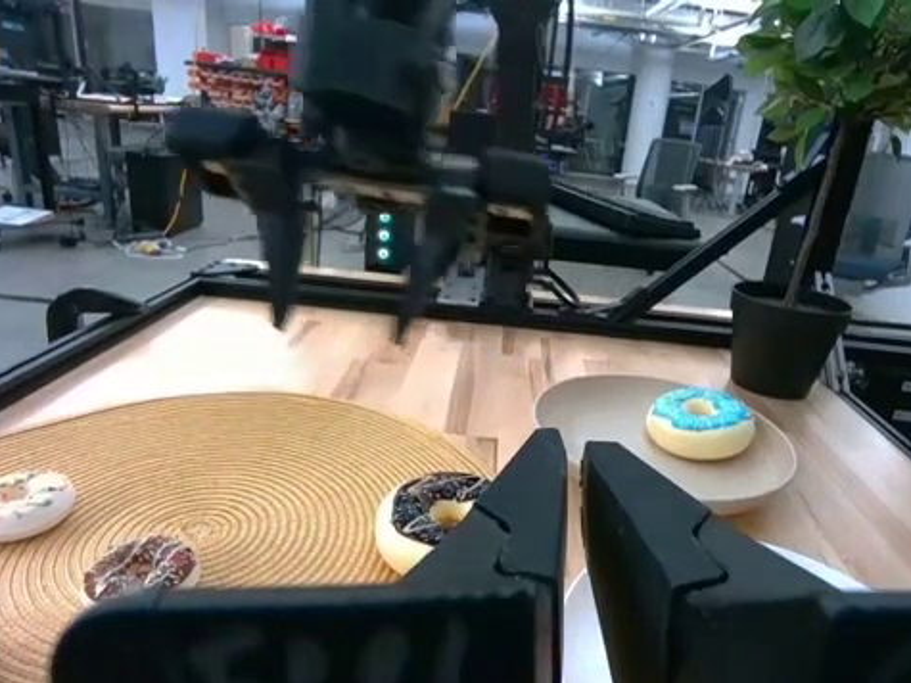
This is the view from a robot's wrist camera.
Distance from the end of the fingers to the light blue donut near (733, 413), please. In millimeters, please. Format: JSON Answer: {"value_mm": 427}
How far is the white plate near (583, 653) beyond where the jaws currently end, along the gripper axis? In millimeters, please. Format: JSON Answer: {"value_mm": 147}
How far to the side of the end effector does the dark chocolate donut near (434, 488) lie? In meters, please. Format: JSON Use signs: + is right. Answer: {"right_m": -0.063}
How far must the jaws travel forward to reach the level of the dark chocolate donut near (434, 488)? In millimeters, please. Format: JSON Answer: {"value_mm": 220}
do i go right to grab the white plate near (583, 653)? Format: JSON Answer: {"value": true}
